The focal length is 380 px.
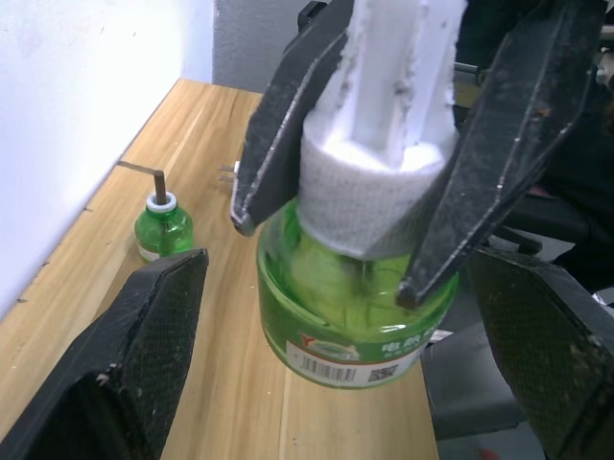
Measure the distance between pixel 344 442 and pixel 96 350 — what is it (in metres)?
0.21

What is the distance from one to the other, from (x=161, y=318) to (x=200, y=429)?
18.4cm

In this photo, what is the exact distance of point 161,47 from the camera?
0.46 metres

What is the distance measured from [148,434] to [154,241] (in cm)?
24.2

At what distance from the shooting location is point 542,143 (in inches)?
2.52

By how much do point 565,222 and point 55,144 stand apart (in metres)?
1.03

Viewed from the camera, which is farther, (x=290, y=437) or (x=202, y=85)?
(x=202, y=85)

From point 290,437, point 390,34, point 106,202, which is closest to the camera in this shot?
point 390,34

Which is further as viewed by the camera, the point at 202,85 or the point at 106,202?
the point at 202,85

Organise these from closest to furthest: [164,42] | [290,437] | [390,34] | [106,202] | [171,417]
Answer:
1. [390,34]
2. [171,417]
3. [290,437]
4. [106,202]
5. [164,42]

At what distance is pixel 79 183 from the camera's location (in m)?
0.32

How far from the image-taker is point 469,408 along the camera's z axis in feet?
1.19

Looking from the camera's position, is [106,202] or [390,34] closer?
[390,34]

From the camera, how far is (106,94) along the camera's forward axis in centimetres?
34.5

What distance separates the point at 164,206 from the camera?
27.9 centimetres

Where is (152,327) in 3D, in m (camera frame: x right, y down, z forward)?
(-0.027, 0.018, 0.067)

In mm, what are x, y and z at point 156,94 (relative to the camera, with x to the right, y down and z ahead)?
(-183, -164, 473)

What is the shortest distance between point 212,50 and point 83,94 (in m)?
0.48

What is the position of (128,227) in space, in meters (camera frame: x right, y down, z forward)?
(-0.151, 0.001, 0.326)

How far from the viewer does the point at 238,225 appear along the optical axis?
0.07 m

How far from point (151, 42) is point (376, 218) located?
1.504ft

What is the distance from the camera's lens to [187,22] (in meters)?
0.55

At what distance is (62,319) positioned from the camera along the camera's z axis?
0.843 feet
